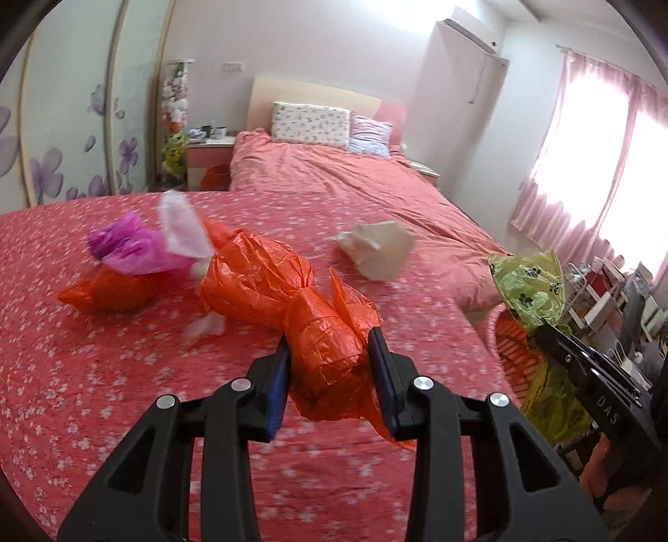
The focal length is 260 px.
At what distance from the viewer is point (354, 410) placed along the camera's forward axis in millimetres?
102

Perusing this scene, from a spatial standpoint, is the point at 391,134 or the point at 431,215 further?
the point at 391,134

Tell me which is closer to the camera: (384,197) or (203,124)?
(384,197)

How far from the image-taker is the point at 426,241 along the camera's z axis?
1.038 meters

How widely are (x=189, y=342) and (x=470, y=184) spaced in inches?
129.06

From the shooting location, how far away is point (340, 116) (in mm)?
1913

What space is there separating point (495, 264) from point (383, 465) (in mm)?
219

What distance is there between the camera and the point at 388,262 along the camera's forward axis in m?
0.323

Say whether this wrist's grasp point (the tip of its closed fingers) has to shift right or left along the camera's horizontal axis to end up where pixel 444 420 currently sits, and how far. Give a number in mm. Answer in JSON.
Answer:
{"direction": "right", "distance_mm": 31}

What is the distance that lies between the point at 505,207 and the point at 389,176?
1579 mm

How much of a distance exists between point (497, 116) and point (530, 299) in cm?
320.4

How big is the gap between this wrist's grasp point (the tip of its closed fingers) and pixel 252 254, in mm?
63

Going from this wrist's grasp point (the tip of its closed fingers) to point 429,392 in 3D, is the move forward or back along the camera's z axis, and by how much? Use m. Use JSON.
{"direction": "back", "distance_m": 0.060}

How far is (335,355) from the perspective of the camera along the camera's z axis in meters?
0.097

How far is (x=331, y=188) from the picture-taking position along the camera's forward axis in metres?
1.265

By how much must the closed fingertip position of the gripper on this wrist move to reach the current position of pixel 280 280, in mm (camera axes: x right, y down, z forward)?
(-27, -31, 1)

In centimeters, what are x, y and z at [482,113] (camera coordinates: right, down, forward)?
(183.0, -195.4, 231.3)

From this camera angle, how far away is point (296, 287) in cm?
13.2

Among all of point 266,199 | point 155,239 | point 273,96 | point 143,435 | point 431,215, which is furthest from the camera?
point 273,96

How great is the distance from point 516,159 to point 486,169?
437 mm

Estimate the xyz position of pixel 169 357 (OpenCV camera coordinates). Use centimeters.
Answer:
(-14.3, 7.4, 18.3)

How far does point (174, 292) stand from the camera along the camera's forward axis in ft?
0.784

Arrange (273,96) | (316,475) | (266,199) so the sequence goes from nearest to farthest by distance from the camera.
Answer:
(316,475), (266,199), (273,96)

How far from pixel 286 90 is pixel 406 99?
1217mm

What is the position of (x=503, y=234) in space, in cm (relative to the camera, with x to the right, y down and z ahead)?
(184.9, -41.2, 233.9)

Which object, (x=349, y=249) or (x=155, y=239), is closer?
(x=155, y=239)

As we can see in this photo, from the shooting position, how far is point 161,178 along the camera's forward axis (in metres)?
1.821
